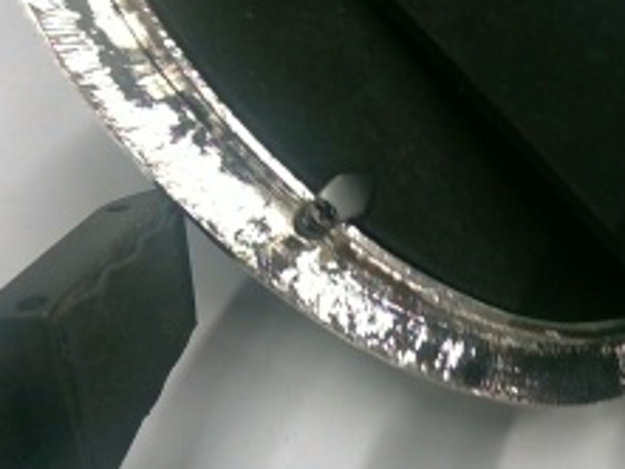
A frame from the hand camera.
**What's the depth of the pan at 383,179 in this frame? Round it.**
0.09 m

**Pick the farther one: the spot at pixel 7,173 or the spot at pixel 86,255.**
the spot at pixel 7,173

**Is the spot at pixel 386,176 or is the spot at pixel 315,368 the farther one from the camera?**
the spot at pixel 315,368

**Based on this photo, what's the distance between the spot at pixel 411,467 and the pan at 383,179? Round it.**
0.05 m

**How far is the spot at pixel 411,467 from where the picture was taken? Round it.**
0.11 m

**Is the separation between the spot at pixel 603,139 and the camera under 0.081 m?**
no

